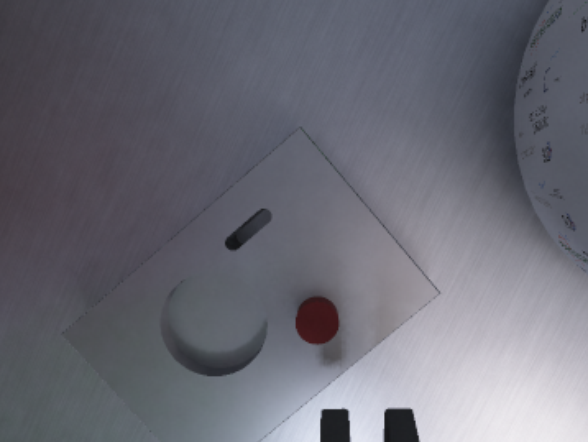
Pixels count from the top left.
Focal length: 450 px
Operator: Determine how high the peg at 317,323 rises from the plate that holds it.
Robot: 0.3 in
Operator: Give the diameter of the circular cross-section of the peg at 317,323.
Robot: 0.6 in
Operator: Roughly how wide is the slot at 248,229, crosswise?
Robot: 0.2 in
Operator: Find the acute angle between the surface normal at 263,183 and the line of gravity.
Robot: 0°
